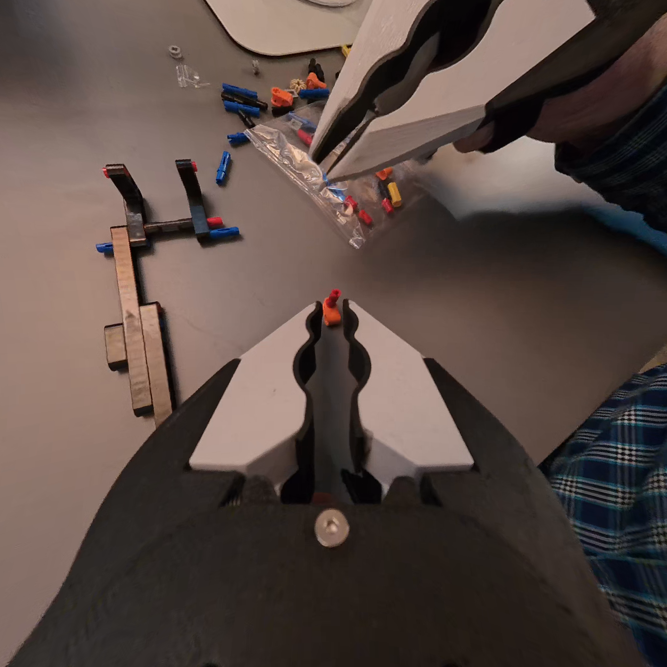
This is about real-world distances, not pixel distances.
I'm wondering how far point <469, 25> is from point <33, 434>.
approximately 0.262 meters
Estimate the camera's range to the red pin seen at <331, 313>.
approximately 0.160 meters
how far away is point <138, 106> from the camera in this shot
approximately 0.185 meters
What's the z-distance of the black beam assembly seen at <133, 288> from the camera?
approximately 0.142 meters
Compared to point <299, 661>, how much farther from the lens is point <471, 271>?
approximately 0.164 meters
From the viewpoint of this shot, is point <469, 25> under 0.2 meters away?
yes
